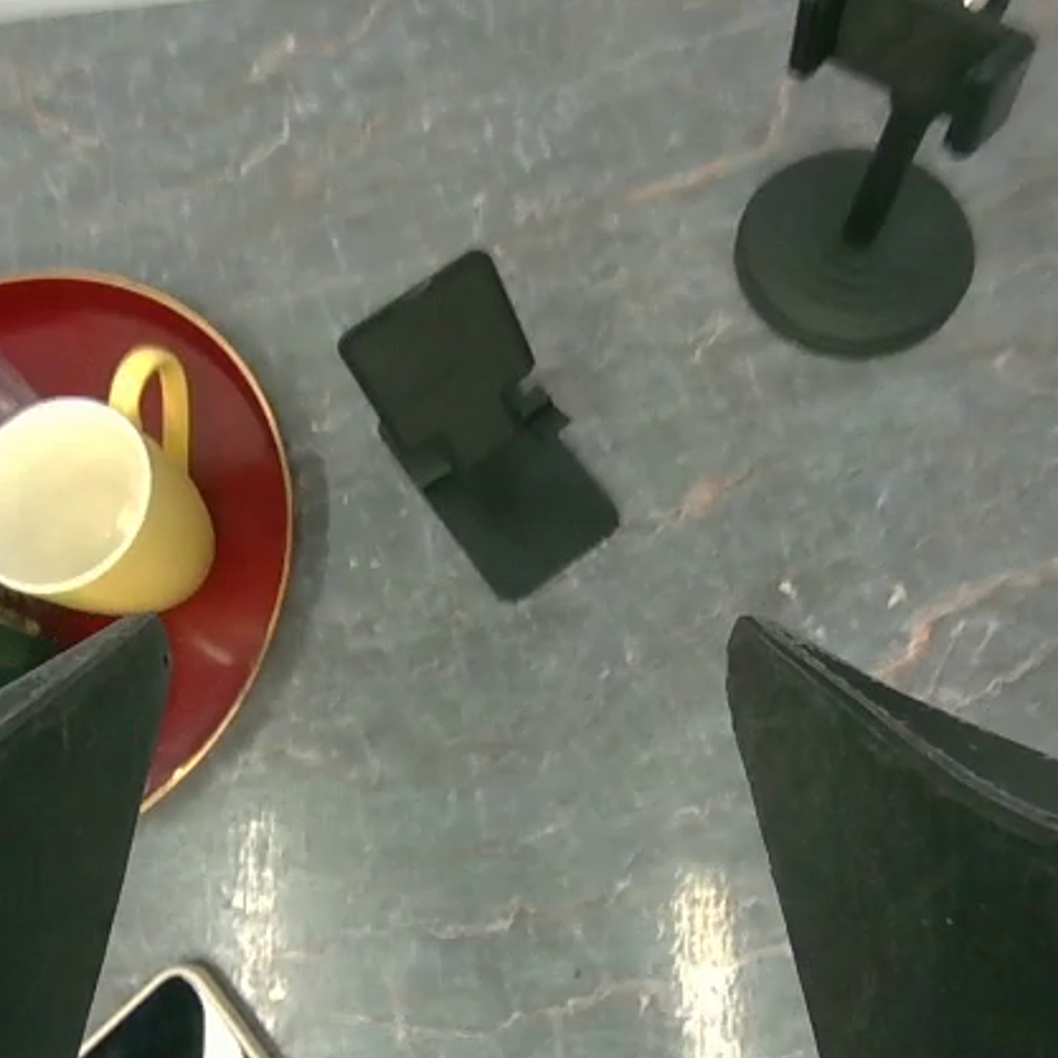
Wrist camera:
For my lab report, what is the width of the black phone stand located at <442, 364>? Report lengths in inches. Approximately 2.8 inches.
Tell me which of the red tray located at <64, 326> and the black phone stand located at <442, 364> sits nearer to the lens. The black phone stand is nearer.
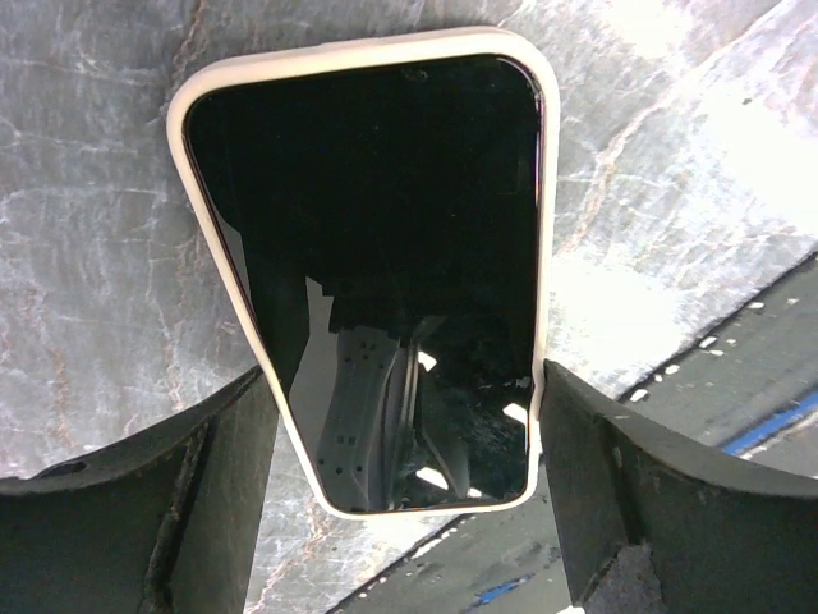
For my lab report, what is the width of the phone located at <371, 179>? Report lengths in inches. Approximately 2.9 inches.
